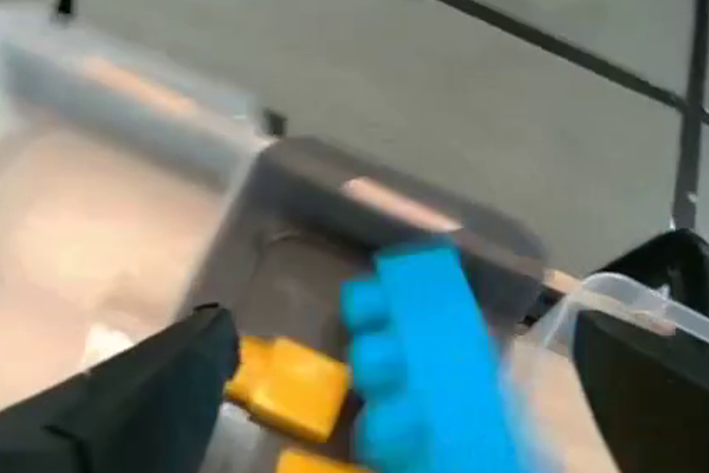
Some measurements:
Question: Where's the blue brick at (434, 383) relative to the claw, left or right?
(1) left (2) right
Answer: (2)

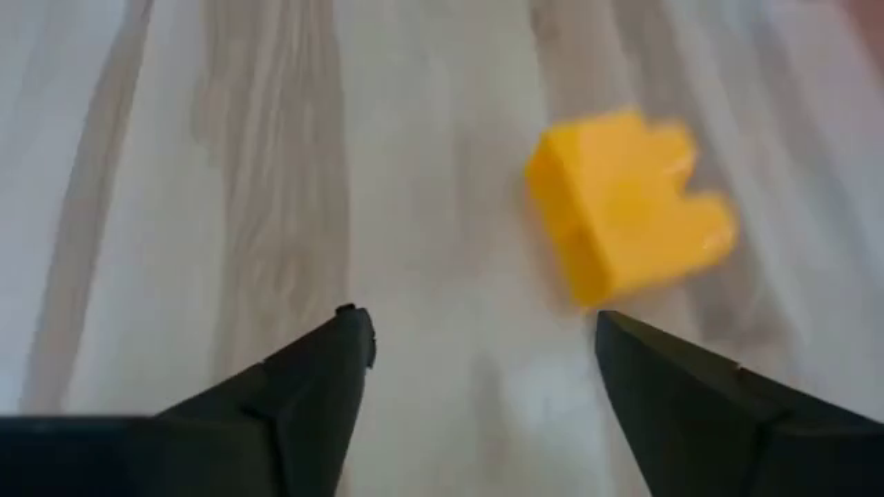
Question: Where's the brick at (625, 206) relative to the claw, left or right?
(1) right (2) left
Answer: (1)

